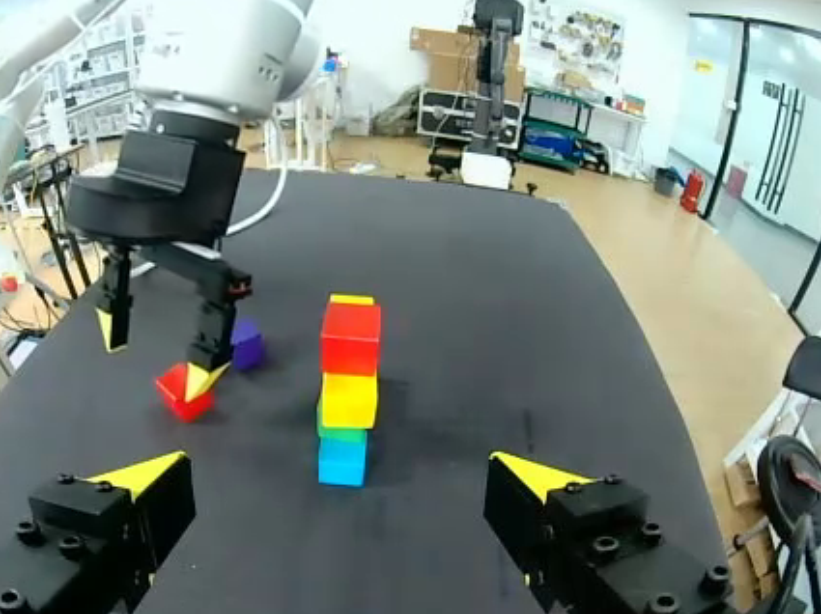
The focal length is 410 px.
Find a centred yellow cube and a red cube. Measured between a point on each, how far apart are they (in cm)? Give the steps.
Centred yellow cube: at (348, 396), depth ≈ 22.7 cm
Red cube: at (352, 325), depth ≈ 22.0 cm
Offset in the image plane ≈ 4.0 cm
Depth offset = 22.7 − 22.0 = 0.7 cm
Total distance = √(offset in the image plane² + depth offset²) = √(4.0² + 0.7²) = 4.1 cm
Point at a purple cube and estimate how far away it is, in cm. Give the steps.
Pixel: (246, 338)
Edge pixels: (248, 319), (248, 369)
Apparent size = 369 − 319 = 50 px
True size ≈ 4.4 cm
Distance from the camera = focal length × true size ÷ apparent size = 410 × 4.4 ÷ 50 = 36.1 cm
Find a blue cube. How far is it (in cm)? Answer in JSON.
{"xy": [344, 460], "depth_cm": 25.4}
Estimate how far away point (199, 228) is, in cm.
23.6
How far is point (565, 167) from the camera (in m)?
3.348
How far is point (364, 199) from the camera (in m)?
0.638
